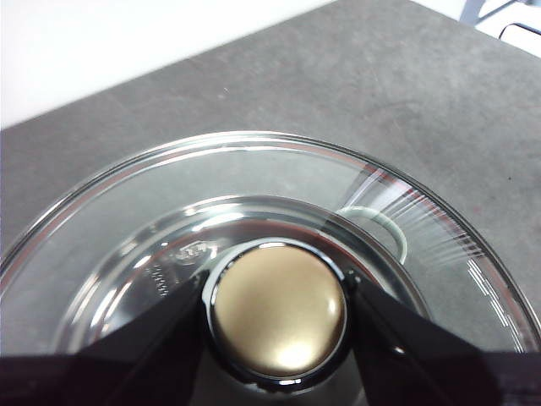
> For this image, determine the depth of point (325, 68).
about 708 mm
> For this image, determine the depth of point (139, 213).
about 185 mm
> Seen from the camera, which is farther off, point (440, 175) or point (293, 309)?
point (440, 175)
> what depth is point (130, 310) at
about 165 mm
